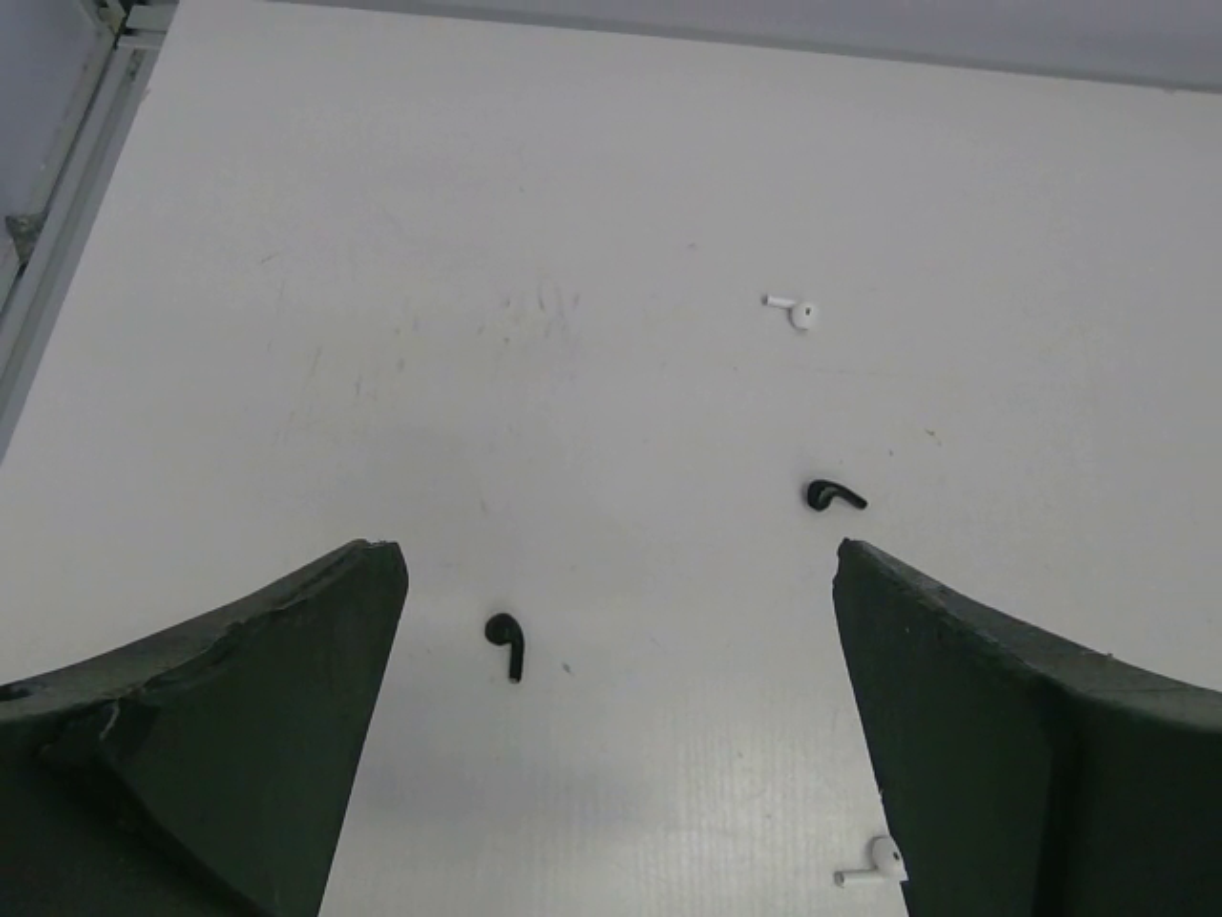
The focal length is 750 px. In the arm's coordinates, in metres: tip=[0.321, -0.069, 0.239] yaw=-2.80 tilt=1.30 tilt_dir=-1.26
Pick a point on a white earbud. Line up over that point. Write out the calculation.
White earbud: at (867, 877)
Spot straight below the gripper: (570, 695)
Error right in the image ≈ 0.133 m
Error up in the image ≈ -0.076 m
Image right, in the arm's axes = (cos(yaw), sin(yaw)) = (cos(-2.80), sin(-2.80)) = (-0.942, -0.335)
Image up, in the arm's axes = (-sin(yaw), cos(yaw)) = (0.335, -0.942)
Move = error right × image right + error up × image up = 0.133 × (-0.942, -0.335) + (-0.076) × (0.335, -0.942) = (-0.151, 0.027) m
New position = tip + move = (0.321, -0.069) + (-0.151, 0.027) = (0.170, -0.042) m
Distance to move = √((-0.151)² + 0.027²) = 0.153 m
Lined up to begin with (within 0.02 m)? 0.153 ≥ 0.02, so no
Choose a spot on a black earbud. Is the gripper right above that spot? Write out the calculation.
Black earbud: at (503, 629)
Spot straight below the gripper: (570, 695)
Error right in the image ≈ -0.032 m
Error up in the image ≈ 0.028 m
Image right, in the arm's axes = (cos(yaw), sin(yaw)) = (cos(-2.80), sin(-2.80)) = (-0.942, -0.335)
Image up, in the arm's axes = (-sin(yaw), cos(yaw)) = (0.335, -0.942)
Move = error right × image right + error up × image up = -0.032 × (-0.942, -0.335) + 0.028 × (0.335, -0.942) = (0.040, -0.016) m
New position = tip + move = (0.321, -0.069) + (0.040, -0.016) = (0.361, -0.085) m
Distance to move = √(0.040² + (-0.016)²) = 0.043 m
Lined up (within 0.02 m)? 0.043 ≥ 0.02, so no
